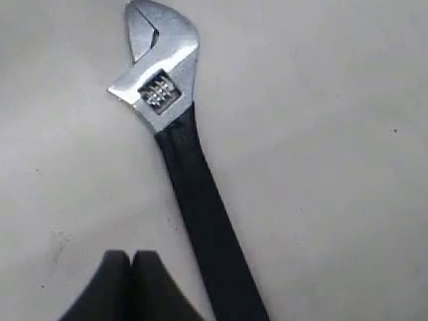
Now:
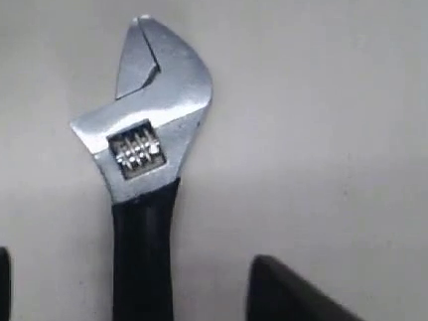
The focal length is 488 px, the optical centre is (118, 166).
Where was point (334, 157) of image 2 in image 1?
[288, 56]
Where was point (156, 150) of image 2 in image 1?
[172, 88]
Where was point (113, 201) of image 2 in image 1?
[155, 132]
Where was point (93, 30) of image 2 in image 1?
[102, 17]
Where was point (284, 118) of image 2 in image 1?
[249, 40]
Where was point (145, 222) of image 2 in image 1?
[182, 137]
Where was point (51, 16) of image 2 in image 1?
[67, 16]
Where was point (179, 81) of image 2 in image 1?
[174, 36]
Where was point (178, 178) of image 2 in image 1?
[193, 102]
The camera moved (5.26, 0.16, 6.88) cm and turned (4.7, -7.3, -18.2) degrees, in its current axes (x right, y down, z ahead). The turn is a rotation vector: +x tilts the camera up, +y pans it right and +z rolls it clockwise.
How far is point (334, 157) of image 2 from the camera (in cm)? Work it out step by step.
Match in image 1: (288, 56)
Lens distortion: small
Corrected for the turn = (288, 56) rotated by (-4.7, 7.3, 18.2) degrees = (380, 163)
Disparity in x = 380 - 334 = 46 px
Pixels from centre = 380 - 118 = 262 px
Depth = (focal length * move right - pixels from centre * move ahead) / disparity = (488 * 5.26 - 262 * 6.88) / 46 = (2566.88 - 1802.56) / 46 = 764.32 / 46 = 16.6 cm
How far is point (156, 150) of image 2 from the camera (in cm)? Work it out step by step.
Match in image 1: (172, 88)
Lens distortion: small
Corrected for the turn = (172, 88) rotated by (-4.7, 7.3, 18.2) degrees = (250, 158)
Disparity in x = 250 - 156 = 94 px
Pixels from centre = 250 - 118 = 132 px
Depth = (focal length * move right - pixels from centre * move ahead) / disparity = (488 * 5.26 - 132 * 6.88) / 94 = (2566.88 - 908.16) / 94 = 1658.72 / 94 = 17.6 cm
